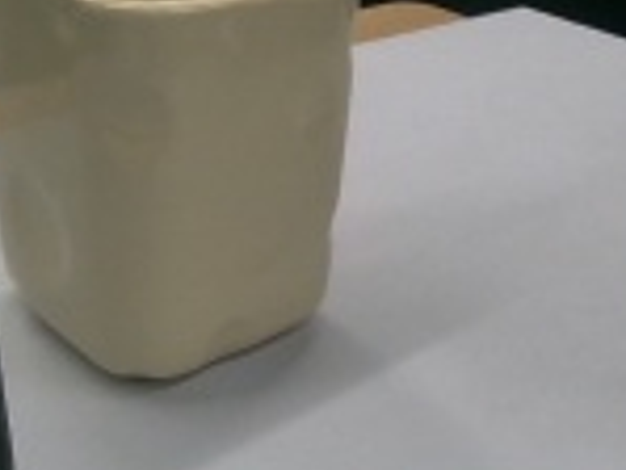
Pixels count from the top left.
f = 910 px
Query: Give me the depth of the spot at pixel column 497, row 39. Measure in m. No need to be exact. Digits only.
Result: 0.57
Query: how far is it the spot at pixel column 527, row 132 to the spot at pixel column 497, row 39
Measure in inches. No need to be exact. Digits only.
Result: 6
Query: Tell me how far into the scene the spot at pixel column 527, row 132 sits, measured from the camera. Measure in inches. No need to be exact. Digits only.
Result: 17
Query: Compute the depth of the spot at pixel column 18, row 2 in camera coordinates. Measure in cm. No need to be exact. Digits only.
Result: 22
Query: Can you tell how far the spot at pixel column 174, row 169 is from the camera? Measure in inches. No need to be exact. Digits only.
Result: 9
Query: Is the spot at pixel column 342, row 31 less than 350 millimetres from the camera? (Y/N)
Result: Y
